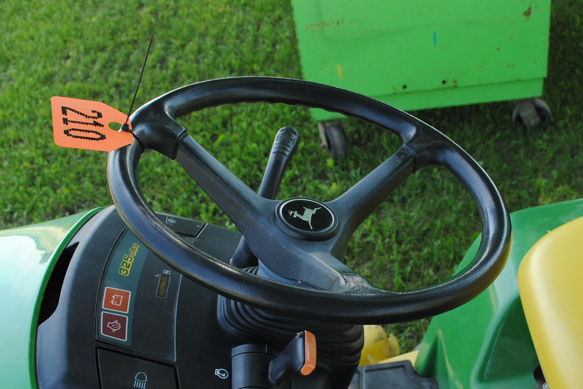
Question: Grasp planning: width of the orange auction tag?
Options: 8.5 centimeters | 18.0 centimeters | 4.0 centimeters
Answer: 4.0 centimeters

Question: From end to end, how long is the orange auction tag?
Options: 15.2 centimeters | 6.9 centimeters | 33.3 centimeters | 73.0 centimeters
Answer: 6.9 centimeters

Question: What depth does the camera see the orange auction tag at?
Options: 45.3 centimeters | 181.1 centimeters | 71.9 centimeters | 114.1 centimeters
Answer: 71.9 centimeters

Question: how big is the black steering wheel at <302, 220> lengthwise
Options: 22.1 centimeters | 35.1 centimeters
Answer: 35.1 centimeters

